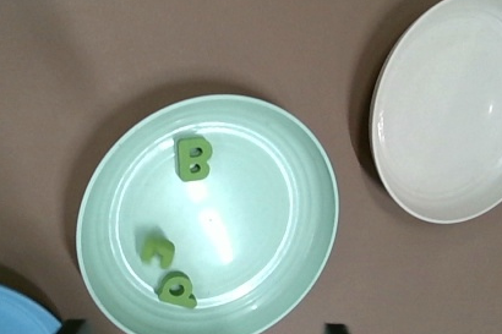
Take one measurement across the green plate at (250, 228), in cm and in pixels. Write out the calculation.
Real size ≈ 19.6 cm
Opposite edges: (78, 222), (337, 222)
Size in the image = 337 - 78 = 259 px
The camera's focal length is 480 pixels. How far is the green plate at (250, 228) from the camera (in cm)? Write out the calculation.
Depth = focal length × real size / size in the image = 480 × 19.6 / 259 = 36.3 cm
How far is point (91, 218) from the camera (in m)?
0.319
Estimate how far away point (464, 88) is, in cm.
41.8
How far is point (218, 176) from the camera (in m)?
0.358
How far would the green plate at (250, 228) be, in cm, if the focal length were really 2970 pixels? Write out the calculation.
Depth = focal length × real size / size in the image = 2970 × 19.6 / 259 = 224.8 cm
